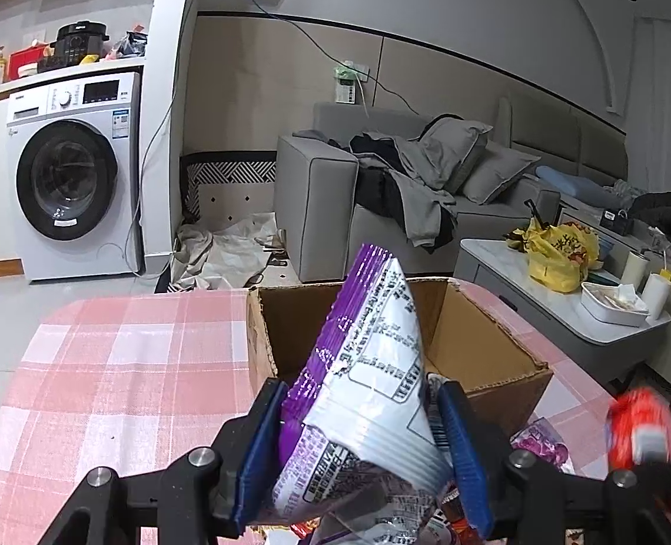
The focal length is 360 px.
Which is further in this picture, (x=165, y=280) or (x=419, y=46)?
(x=419, y=46)

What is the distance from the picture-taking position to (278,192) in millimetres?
2127

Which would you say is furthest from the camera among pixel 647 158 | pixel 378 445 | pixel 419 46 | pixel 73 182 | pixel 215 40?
pixel 647 158

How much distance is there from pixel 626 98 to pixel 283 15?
370.4cm

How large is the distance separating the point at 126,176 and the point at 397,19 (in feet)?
6.339

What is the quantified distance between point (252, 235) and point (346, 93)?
1.058 metres

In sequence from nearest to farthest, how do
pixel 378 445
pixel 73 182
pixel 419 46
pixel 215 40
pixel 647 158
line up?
pixel 378 445
pixel 73 182
pixel 215 40
pixel 419 46
pixel 647 158

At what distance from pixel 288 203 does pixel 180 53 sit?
97.3 centimetres

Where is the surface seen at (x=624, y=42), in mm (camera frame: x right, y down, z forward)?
(3093, -2661, 2431)

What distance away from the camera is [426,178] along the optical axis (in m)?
1.785

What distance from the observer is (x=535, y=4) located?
213.1cm

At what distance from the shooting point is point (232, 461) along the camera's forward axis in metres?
0.081

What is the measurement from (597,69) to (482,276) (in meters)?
3.311

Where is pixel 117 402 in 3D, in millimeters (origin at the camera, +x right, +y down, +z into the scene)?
(-242, 136, 328)

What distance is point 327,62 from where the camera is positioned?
79.31 inches

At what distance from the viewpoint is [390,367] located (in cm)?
11.4

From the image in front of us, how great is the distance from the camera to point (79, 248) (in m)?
1.449

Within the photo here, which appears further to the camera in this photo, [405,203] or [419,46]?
[419,46]

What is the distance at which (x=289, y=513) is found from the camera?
92 millimetres

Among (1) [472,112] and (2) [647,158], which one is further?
(2) [647,158]

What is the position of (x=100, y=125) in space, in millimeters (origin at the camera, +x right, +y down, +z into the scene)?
(-1044, -660, 1268)

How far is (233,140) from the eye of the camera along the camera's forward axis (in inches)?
82.69

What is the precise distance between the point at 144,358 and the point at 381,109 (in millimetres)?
2166
